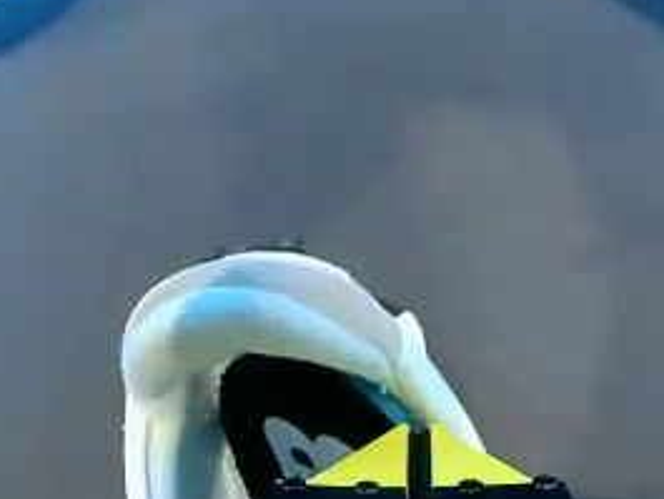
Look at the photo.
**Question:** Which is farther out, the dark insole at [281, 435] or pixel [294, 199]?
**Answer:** pixel [294, 199]

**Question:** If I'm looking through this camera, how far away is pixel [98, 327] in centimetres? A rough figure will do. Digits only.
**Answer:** 21

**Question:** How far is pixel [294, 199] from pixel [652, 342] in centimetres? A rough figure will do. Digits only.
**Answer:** 16

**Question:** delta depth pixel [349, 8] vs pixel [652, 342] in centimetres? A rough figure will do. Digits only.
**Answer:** 7

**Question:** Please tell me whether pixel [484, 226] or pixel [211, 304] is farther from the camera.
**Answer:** pixel [484, 226]

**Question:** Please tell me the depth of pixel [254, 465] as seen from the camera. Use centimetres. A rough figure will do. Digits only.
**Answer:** 11

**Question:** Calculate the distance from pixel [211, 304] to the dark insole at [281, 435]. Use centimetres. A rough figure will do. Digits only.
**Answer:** 4

